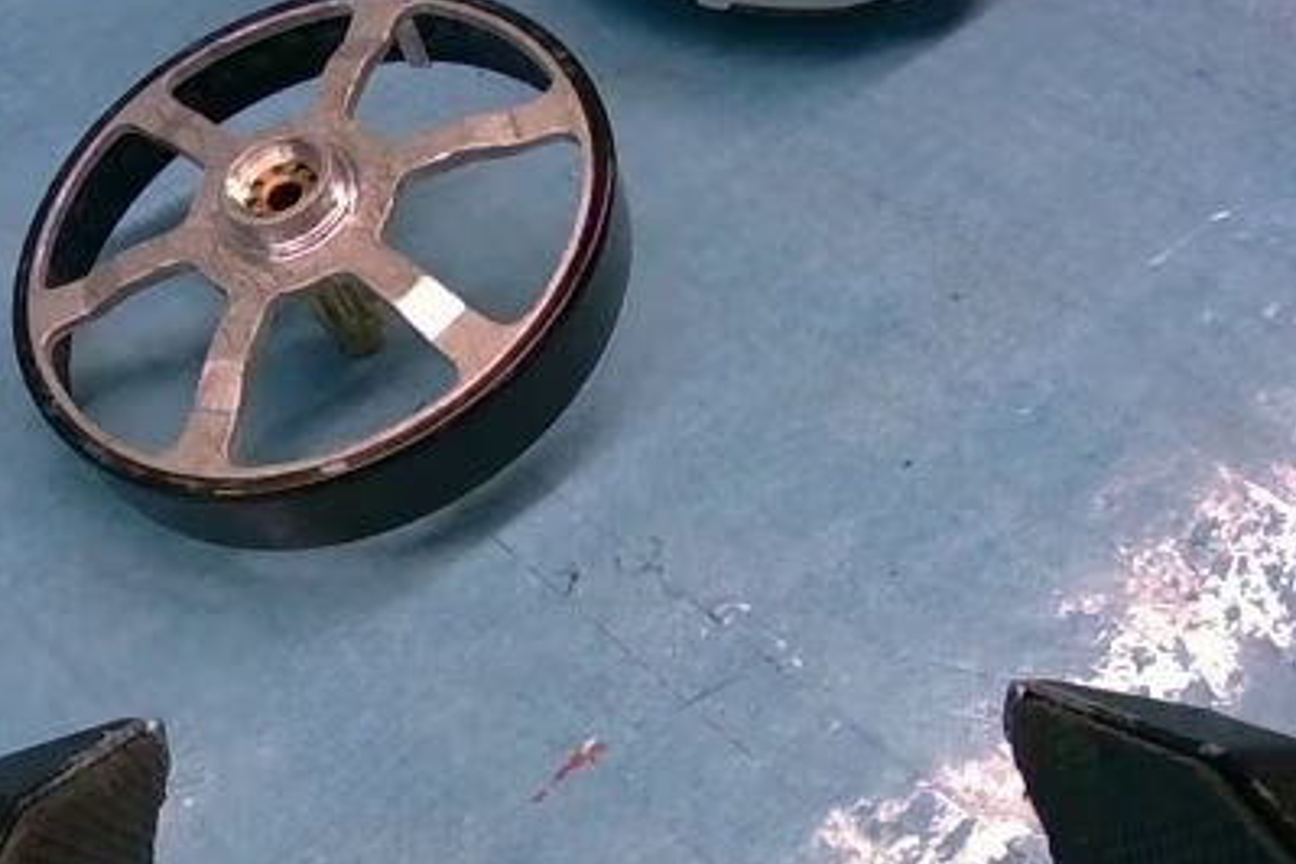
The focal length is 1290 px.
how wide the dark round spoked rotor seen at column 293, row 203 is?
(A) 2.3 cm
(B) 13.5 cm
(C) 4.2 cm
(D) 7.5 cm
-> (D)
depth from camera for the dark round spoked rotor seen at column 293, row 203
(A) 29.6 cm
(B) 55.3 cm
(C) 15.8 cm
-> (C)
